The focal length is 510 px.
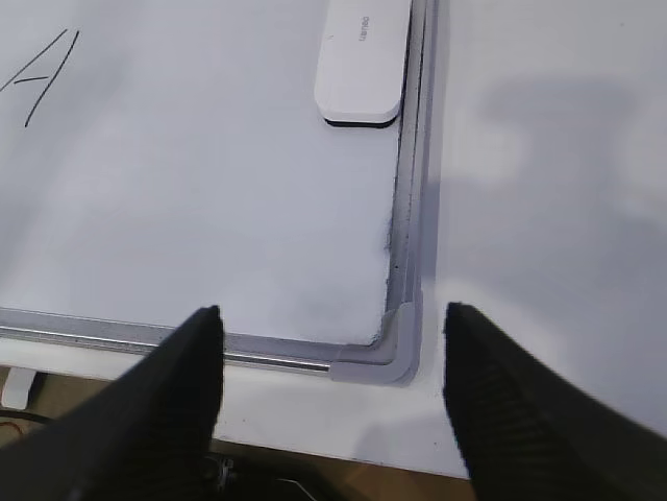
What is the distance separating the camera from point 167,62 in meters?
0.421

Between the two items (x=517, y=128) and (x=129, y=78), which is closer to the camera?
(x=517, y=128)

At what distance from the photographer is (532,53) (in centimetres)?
38.6

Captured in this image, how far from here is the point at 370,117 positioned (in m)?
0.350

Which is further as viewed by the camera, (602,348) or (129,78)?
(129,78)

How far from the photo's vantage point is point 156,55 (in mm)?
425

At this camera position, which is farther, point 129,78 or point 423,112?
point 129,78

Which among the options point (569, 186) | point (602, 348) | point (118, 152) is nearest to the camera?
point (602, 348)

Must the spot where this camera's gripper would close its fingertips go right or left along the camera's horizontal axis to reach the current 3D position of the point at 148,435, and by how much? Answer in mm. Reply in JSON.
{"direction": "left", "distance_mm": 27}

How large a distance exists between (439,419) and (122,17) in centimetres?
41.3

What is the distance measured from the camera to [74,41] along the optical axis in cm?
44.5

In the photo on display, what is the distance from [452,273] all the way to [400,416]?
93 mm

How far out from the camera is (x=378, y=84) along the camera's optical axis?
348 millimetres

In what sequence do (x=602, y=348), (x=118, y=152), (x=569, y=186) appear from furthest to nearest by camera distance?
(x=118, y=152), (x=569, y=186), (x=602, y=348)

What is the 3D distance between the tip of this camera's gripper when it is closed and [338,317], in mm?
193

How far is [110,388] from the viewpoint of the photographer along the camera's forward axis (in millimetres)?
84

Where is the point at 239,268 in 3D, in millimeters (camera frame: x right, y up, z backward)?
(-64, -25, -337)

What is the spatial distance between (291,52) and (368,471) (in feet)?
1.006

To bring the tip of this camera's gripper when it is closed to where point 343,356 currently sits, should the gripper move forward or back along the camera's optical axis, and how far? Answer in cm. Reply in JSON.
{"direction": "forward", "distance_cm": 17.6}

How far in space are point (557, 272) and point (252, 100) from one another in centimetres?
24.9

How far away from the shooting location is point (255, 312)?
1.057 feet

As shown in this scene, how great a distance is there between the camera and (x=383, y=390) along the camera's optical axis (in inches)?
11.91

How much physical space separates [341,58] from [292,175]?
89 mm

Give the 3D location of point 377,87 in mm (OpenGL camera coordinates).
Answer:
(28, 98, -348)

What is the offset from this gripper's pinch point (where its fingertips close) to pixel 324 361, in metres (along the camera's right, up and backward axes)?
(-0.005, -0.050, -0.175)

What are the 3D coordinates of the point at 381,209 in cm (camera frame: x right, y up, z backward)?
(3.1, 1.5, -34.0)

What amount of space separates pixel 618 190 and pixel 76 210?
372mm
